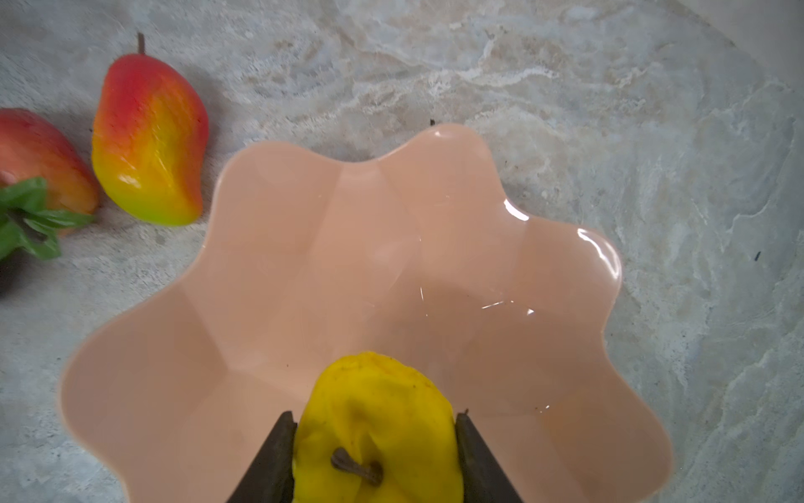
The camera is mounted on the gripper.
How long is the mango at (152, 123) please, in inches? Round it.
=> 3in
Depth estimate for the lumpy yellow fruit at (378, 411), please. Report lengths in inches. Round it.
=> 3in
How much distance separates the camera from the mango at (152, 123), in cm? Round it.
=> 14cm
